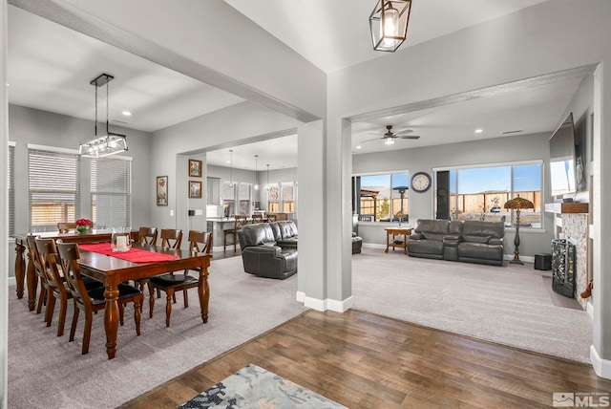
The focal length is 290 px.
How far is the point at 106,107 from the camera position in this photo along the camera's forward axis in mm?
4945

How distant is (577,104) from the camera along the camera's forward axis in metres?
4.14

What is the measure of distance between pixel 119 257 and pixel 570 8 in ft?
15.0

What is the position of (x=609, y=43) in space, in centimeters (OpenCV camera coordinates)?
(225, -119, 213)

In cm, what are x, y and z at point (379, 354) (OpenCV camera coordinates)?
(64, 130, 251)

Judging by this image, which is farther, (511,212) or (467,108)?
(511,212)

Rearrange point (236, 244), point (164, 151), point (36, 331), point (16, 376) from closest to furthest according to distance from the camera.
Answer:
point (16, 376), point (36, 331), point (164, 151), point (236, 244)

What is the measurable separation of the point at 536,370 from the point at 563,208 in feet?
7.16

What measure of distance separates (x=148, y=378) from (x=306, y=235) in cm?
218

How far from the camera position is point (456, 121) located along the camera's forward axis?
5730mm

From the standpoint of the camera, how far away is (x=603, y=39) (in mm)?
2145

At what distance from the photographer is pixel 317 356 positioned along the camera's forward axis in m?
2.47

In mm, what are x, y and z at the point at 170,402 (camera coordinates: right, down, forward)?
(-879, 1288, 1874)

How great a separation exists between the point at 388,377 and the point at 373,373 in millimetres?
112

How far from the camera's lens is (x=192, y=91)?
4246mm

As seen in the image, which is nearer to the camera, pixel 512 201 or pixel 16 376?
pixel 16 376

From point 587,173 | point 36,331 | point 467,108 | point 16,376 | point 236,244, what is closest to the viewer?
point 16,376

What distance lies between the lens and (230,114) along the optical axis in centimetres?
488

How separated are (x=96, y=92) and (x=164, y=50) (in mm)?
3200

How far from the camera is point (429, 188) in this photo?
8188 mm

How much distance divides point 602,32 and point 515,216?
6.17 meters

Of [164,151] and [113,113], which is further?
[164,151]

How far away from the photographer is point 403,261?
669 centimetres
